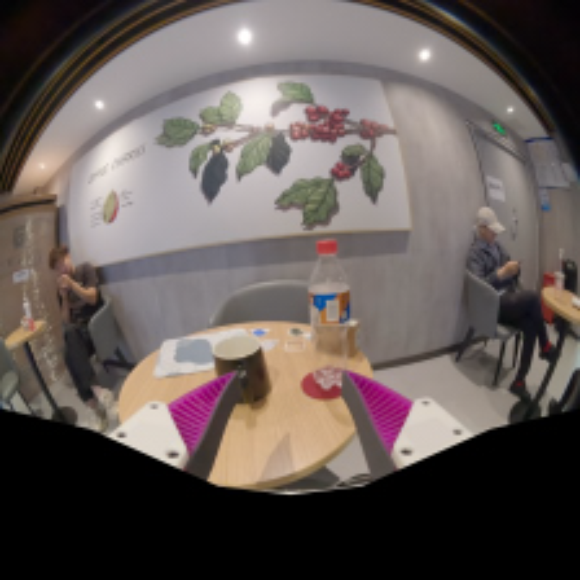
Let me know the depth of the spot at pixel (x=381, y=234). Roughly is fine. Around 1.4 meters.
Let me know the depth of the spot at pixel (x=384, y=257). Roughly is fine. Around 1.4 meters.
Let me know the depth of the spot at pixel (x=280, y=130). Roughly is fine. Around 1.2 meters.
Let me know the depth of the spot at pixel (x=242, y=462). Roughly is fine. Around 0.2 meters.
Let me know the depth of the spot at pixel (x=267, y=143). Roughly is fine. Around 1.2 meters.
Let me know the depth of the spot at pixel (x=420, y=384). Roughly is fine. Around 1.4 meters.
Find the distance between the spot at pixel (x=397, y=299) and the camera. Roughly is fine. Around 1.5 meters.
